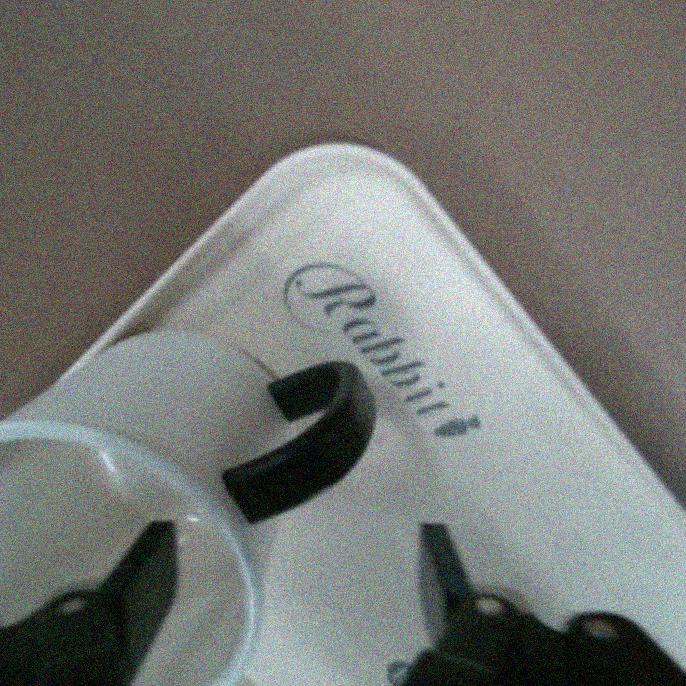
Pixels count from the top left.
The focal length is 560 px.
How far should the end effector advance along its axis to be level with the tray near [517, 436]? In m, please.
around 0.045 meters
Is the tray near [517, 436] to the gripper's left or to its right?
right
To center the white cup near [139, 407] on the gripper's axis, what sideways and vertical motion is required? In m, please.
0.039 meters left, 0.050 meters up
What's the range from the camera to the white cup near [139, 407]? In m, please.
around 0.145 meters
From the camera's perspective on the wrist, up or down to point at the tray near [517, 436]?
up
